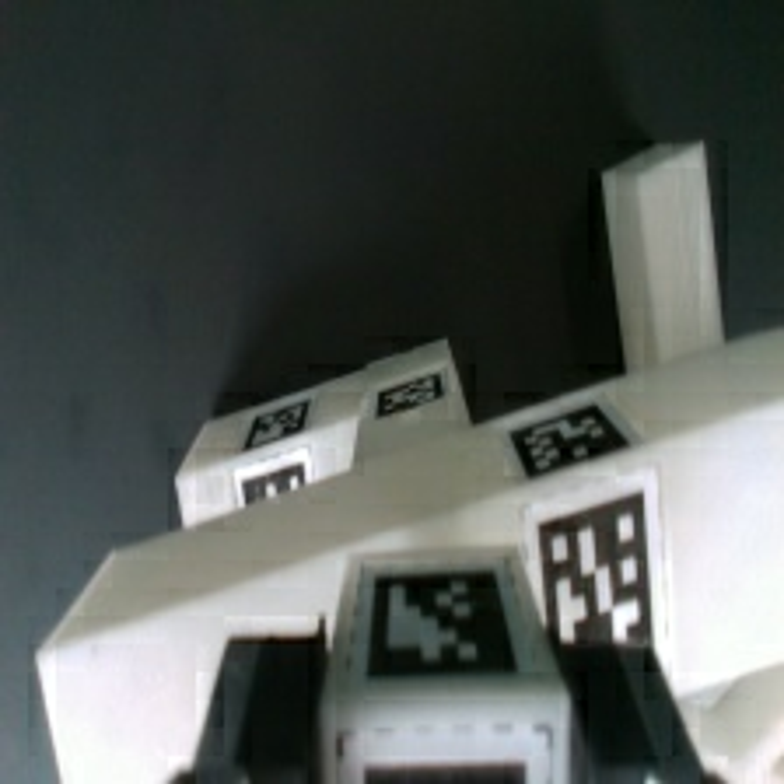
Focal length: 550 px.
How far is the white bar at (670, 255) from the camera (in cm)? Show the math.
Real size ≈ 3.1 cm
Opposite edges: (611, 262), (716, 251)
Size in pixels = √((716 - 611)² + (262 - 251)²) = 106 px
Distance from the camera = focal length · real size / size in pixels = 550 · 3.1 / 106 = 16.1 cm
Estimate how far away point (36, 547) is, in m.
0.205
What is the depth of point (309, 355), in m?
0.195
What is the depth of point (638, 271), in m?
0.166
